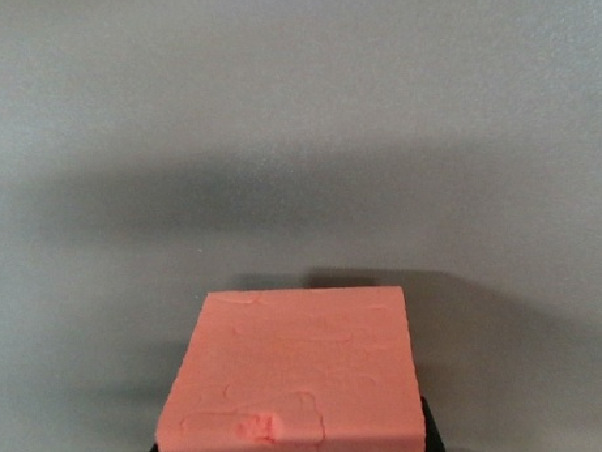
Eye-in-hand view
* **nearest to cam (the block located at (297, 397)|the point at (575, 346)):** The block located at (297, 397)
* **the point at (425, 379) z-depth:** 18.6 centimeters
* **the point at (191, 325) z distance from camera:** 19.4 centimeters
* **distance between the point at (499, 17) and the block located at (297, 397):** 12.7 centimeters
